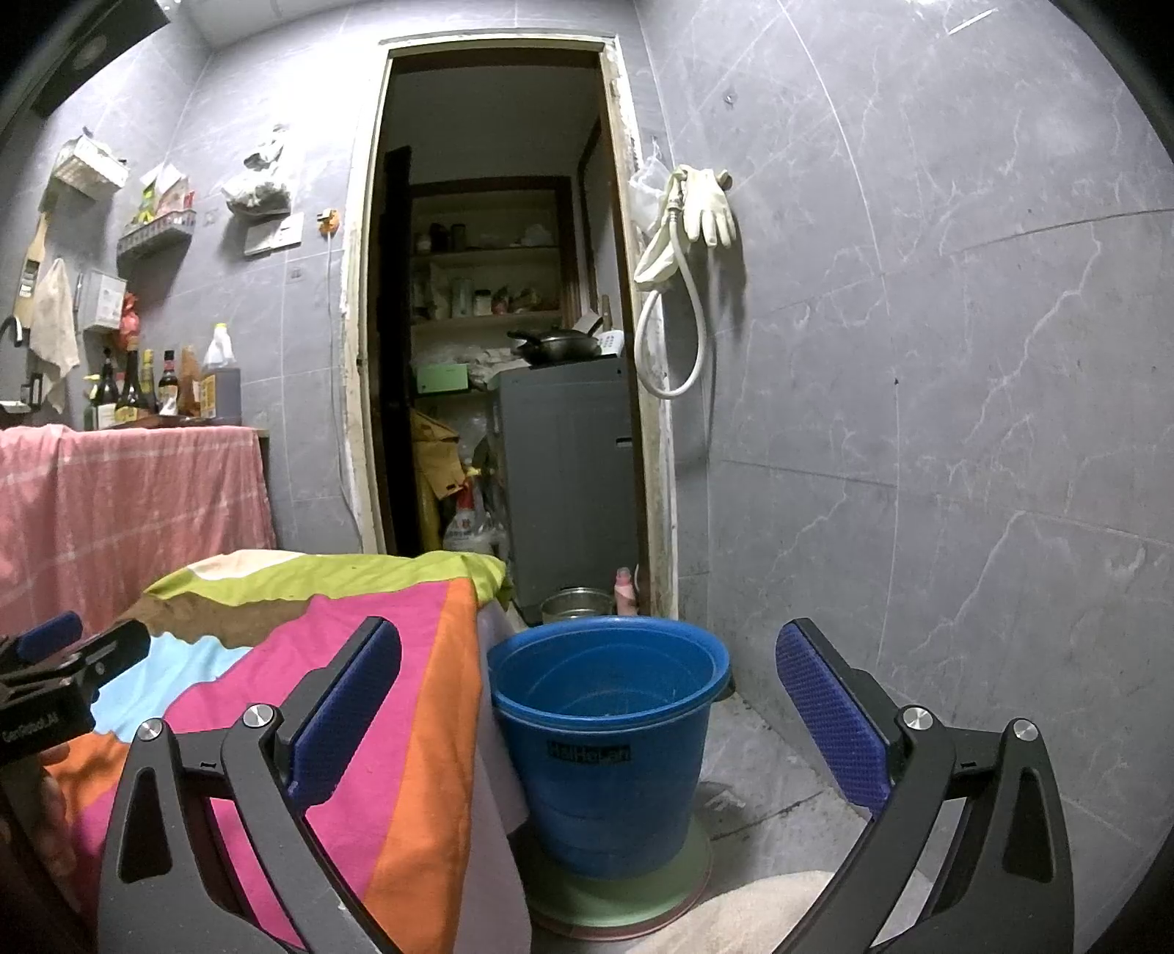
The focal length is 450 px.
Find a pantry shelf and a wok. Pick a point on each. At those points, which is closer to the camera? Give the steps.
Pantry shelf: at (485, 257), depth ≈ 212.2 cm
Wok: at (558, 342), depth ≈ 156.5 cm
Depths: 156.5 < 212.2
Closer to the camera: wok
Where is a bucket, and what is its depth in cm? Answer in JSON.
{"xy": [610, 734], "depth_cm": 33.4}
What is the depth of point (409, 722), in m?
0.254
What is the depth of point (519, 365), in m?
2.166
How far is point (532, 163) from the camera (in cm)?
194.6
